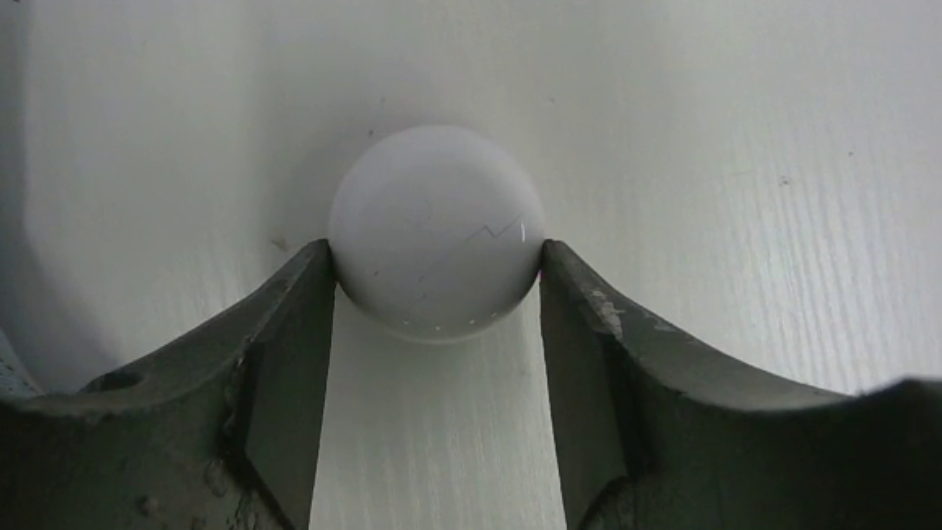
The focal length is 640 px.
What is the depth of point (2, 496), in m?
0.039
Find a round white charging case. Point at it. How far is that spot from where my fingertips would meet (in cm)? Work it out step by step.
Where the fingertips would meet: at (436, 254), depth ≈ 14.9 cm
Round white charging case: at (437, 210), depth ≈ 13.3 cm
Forward = object depth - fingertip depth = 13.3 - 14.9 = -1.6 cm
Right of the fingertips ≈ 0.0 cm
Down from the fingertips ≈ -1.1 cm
Straight-line distance = √(forward² + right² + down²) = √((-1.6)² + 0.0² + (-1.1)²) = 1.9 cm
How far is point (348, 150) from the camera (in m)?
0.149
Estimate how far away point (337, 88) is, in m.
0.148
